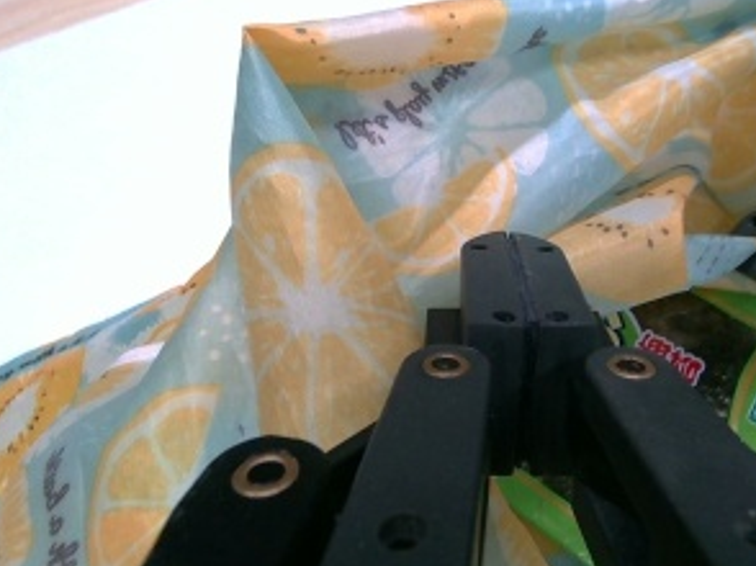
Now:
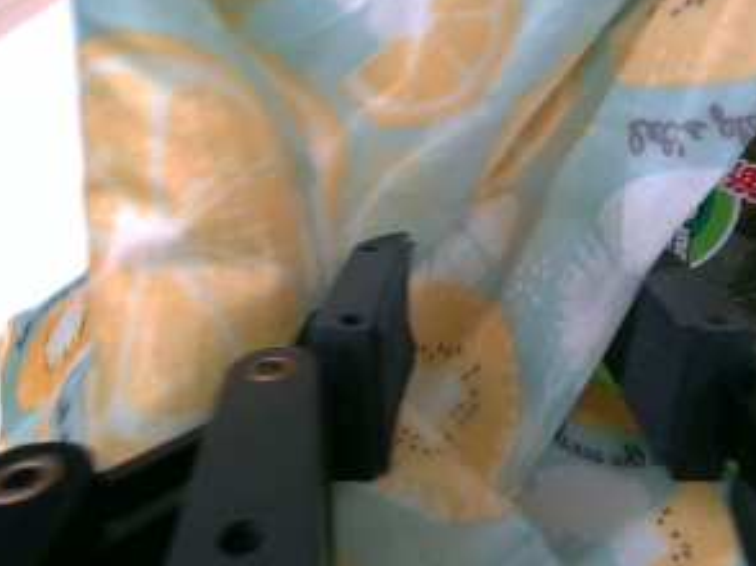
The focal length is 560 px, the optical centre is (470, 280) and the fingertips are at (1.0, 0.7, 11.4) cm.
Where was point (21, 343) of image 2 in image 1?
out of view
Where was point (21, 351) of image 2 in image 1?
out of view
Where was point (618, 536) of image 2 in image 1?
out of view
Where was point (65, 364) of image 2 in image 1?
[14, 457]
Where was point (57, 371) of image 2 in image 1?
[1, 466]
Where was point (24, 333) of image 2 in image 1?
out of view
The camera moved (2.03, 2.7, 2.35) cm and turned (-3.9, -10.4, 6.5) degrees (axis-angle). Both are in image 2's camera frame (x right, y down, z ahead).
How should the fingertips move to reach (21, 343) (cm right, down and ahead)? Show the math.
Same point in image 1: out of view, so can't triangulate
Estimated depth: about 16.4 cm
Right of the camera: about -13.3 cm
Down from the camera: about 1.9 cm
From the fingertips = (right, down, depth) - fingertips = (-13.3, 1.9, 16.4) - (1.0, 0.7, 11.4) = (-14.3, 1.2, 5.0) cm
Would the fingertips close on that exact spot? no
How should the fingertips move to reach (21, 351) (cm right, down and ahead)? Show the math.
Same point in image 1: out of view, so can't triangulate
Estimated depth: about 16.2 cm
Right of the camera = (x - centre x) * depth / focal length = (21 - 470) * 16.2 / 560 = -13.0 cm
Down from the camera = (y - centre y) * depth / focal length = (351 - 280) * 16.2 / 560 = 2.1 cm
From the fingertips = (right, down, depth) - fingertips = (-13.0, 2.1, 16.2) - (1.0, 0.7, 11.4) = (-14.0, 1.4, 4.8) cm
Would the fingertips close on that exact spot? no
